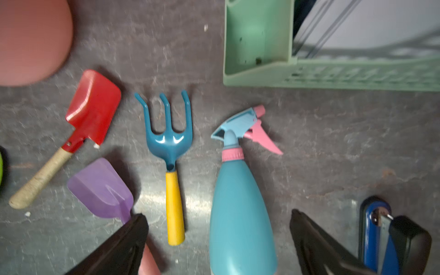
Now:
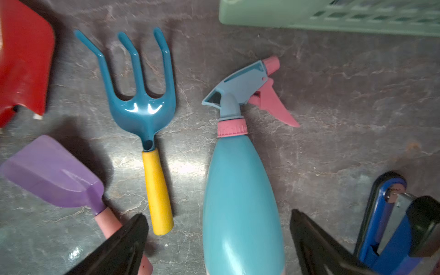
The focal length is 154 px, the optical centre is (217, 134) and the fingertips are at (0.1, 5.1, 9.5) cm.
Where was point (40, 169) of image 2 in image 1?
[91, 184]
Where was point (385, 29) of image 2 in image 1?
[339, 86]
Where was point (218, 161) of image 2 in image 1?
[222, 180]
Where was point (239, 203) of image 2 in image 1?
[237, 211]
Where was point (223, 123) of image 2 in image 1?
[226, 151]
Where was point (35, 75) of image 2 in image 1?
[102, 118]
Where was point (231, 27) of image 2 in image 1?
[231, 87]
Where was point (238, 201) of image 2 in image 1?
[236, 209]
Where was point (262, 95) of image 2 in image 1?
[253, 131]
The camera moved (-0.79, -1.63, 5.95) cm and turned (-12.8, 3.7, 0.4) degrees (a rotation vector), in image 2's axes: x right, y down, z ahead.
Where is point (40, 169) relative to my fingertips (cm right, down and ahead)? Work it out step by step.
Match in image 1: (91, 184)
Lens distortion: small
Corrected for the turn = (91, 184) rotated by (12.8, -3.7, -0.4) degrees = (80, 151)
Parallax in x = 80 - 40 = 40 px
Pixels from centre = 80 - 217 = -137 px
Depth = (focal length * move right - pixels from centre * move ahead) / parallax = (154 * (-0.79) - (-137) * 5.95) / 40 = (-121.66 - (-815.15)) / 40 = 693.49 / 40 = 17.3 cm
Right of the camera ~ -19.9 cm
Down from the camera ~ 3.7 cm
From the fingertips = (right, down, depth) - fingertips = (-19.9, 3.7, 17.3) - (0.1, 5.1, 9.5) = (-20.0, -1.4, 7.8) cm
Between the fingers? no
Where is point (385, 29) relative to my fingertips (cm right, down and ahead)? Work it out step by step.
Match in image 1: (339, 86)
Lens distortion: small
Corrected for the turn = (339, 86) rotated by (12.8, -3.7, -0.4) degrees = (334, 47)
Parallax in x = 334 - 385 = -51 px
Pixels from centre = 334 - 217 = 117 px
Depth = (focal length * move right - pixels from centre * move ahead) / parallax = (154 * (-0.79) - 117 * 5.95) / (-51) = (-121.66 - 696.15) / (-51) = -817.81 / (-51) = 16.0 cm
Right of the camera ~ 17.6 cm
Down from the camera ~ -10.1 cm
From the fingertips = (right, down, depth) - fingertips = (17.6, -10.1, 16.0) - (0.1, 5.1, 9.5) = (17.5, -15.2, 6.5) cm
Between the fingers? no
